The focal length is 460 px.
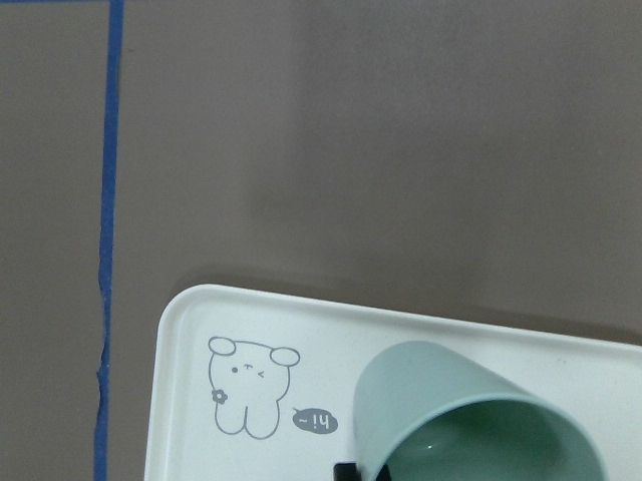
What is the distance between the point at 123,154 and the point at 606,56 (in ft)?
0.986

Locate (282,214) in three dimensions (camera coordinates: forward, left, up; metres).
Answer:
(0.294, 0.025, 0.015)

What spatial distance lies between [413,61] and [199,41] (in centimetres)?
13.7

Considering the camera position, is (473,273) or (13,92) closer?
(473,273)

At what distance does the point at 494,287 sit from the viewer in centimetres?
27.7

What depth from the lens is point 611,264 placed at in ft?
0.876

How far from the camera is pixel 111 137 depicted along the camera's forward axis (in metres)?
0.308

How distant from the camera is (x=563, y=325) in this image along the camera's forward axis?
272 mm

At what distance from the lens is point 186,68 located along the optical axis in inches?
11.75

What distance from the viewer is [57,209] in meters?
0.316

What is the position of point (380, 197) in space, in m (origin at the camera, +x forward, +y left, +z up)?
(0.284, -0.037, 0.025)

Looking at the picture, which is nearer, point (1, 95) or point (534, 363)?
point (534, 363)

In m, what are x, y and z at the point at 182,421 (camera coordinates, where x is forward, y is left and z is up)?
(0.306, 0.092, -0.121)

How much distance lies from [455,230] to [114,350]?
23.9cm

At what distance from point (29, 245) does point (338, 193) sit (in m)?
0.218

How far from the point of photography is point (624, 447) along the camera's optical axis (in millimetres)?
267

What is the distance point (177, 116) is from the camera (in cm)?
30.1

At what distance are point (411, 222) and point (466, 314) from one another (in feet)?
0.211

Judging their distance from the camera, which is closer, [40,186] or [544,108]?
[544,108]

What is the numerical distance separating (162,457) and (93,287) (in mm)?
123

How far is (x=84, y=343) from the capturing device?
318 mm
